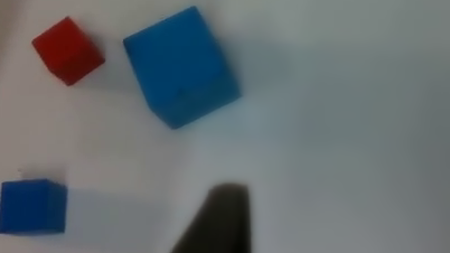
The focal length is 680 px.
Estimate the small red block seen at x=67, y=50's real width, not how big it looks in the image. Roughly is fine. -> 3 cm
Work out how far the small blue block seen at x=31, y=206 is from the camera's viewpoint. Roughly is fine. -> 40 cm
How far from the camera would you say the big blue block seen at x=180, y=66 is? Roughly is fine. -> 40 cm
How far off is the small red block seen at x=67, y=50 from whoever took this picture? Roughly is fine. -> 44 cm
